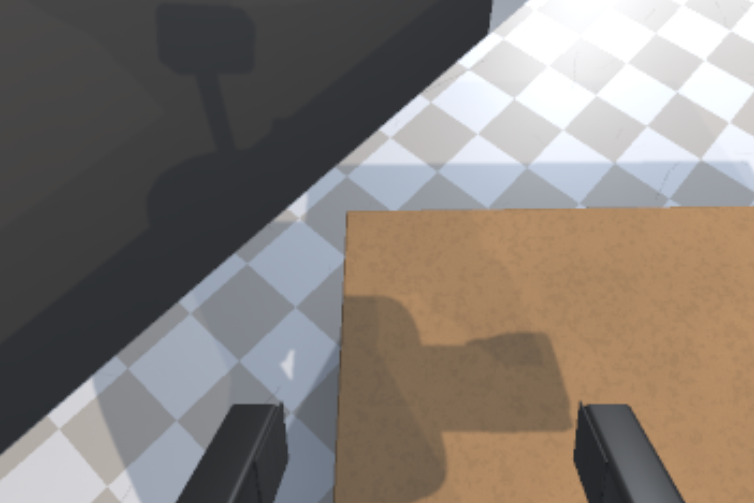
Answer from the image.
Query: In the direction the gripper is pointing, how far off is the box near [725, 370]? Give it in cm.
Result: about 3.7 centimetres
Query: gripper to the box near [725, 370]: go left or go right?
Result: right
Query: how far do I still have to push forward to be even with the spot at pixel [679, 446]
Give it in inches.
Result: about 0.7 inches
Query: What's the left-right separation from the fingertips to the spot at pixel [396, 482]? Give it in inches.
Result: left by 0.4 inches
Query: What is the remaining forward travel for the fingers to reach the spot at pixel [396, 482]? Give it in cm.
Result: about 0.9 centimetres
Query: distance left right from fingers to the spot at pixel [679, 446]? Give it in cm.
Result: right by 8.2 centimetres
